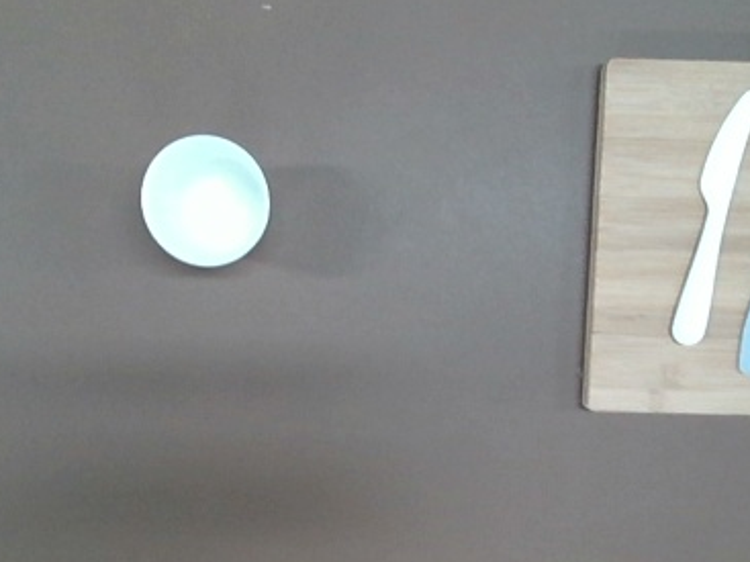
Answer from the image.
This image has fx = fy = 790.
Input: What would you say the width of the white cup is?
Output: 0.08 metres
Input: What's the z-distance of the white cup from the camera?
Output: 0.53 metres
